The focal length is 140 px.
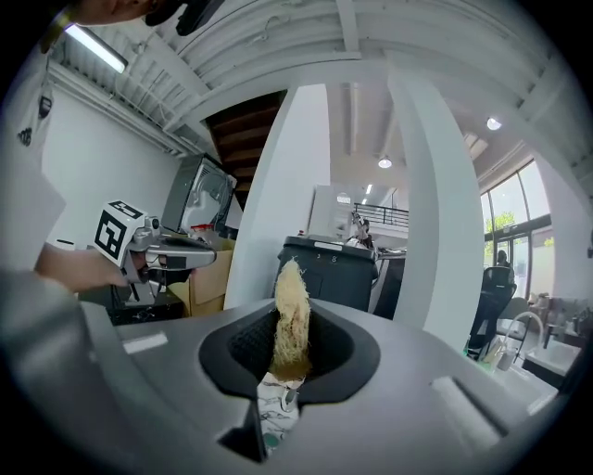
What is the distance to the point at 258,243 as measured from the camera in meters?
0.824

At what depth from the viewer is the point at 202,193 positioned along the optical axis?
1.234 meters

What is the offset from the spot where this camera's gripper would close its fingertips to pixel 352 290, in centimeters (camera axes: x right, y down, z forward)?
(28.3, 23.3, 52.6)

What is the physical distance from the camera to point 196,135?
1686 millimetres

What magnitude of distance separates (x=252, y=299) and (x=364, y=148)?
219.10 inches

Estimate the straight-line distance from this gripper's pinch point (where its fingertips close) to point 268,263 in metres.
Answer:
0.904

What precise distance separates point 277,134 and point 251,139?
1061 millimetres

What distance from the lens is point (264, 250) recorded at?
2.967 feet

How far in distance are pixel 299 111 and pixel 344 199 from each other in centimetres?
116.0

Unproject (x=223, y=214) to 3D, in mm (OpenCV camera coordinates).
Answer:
(-854, -211, 1531)

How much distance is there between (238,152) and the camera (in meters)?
1.886

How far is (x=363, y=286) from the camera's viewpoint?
63.7 cm

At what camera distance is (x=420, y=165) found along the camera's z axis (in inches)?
16.40

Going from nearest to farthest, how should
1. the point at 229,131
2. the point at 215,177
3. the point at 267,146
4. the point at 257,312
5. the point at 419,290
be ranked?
the point at 257,312 → the point at 419,290 → the point at 267,146 → the point at 215,177 → the point at 229,131

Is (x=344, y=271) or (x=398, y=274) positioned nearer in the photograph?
(x=344, y=271)

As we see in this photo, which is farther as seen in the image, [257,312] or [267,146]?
[267,146]

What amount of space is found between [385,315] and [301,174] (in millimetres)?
1366

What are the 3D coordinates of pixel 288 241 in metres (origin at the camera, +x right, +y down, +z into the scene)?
(-0.043, 0.048, 0.757)

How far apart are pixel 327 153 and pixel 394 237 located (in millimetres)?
4457

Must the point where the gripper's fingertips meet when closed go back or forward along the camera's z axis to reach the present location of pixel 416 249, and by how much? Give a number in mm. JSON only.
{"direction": "forward", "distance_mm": 315}

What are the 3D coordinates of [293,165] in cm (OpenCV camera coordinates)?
(-2.7, -56.3, 110.8)

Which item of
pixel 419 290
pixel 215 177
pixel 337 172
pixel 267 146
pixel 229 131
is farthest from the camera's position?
pixel 337 172

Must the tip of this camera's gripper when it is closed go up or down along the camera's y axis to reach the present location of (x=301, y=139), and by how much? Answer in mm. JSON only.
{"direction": "up", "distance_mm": 928}

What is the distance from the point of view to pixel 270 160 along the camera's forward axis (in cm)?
79.9

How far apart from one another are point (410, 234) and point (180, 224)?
5.462ft

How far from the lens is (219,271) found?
2.263ft

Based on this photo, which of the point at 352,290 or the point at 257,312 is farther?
the point at 352,290
